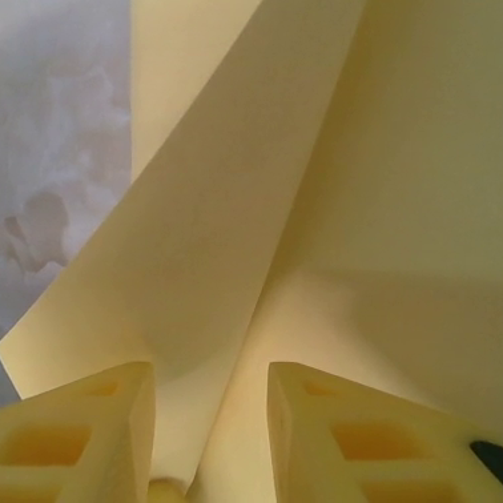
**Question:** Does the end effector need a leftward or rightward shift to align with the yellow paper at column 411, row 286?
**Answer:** Right

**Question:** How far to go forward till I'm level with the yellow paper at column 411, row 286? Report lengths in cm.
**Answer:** Approximately 0.9cm

